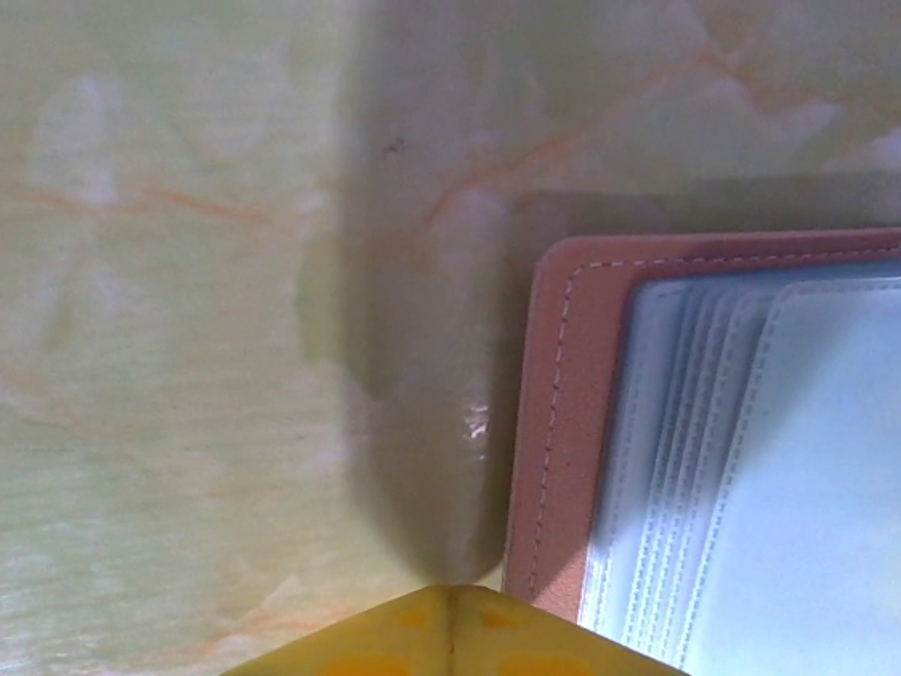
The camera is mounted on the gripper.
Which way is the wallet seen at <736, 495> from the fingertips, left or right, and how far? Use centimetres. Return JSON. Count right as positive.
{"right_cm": 3.9}

